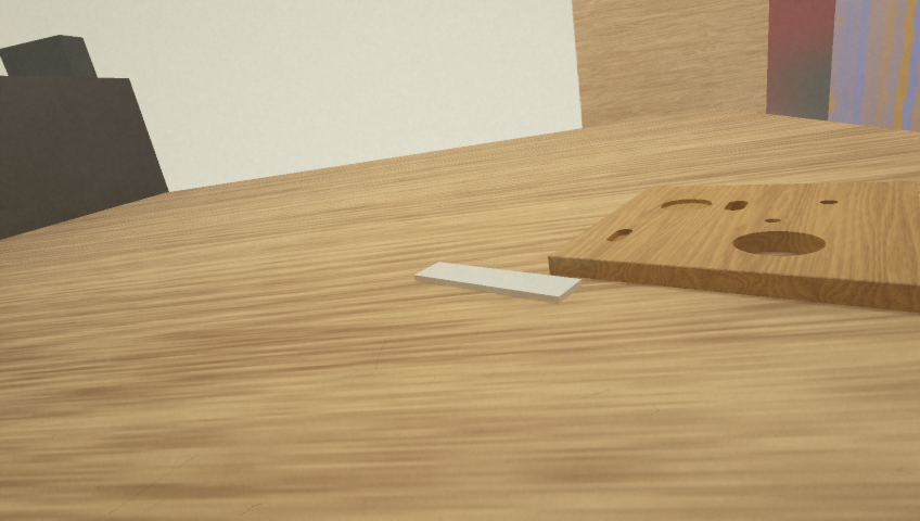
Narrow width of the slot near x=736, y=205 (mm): 12
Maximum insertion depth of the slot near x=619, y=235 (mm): 4
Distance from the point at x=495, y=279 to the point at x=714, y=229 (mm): 135
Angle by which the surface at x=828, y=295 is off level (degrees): 90
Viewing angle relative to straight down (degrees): 72
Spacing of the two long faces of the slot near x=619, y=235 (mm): 10
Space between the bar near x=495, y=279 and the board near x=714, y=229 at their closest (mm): 10
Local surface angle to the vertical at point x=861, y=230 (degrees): 90
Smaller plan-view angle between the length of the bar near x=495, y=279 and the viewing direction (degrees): 47
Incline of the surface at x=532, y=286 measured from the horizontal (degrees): 0
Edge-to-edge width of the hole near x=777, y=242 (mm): 41
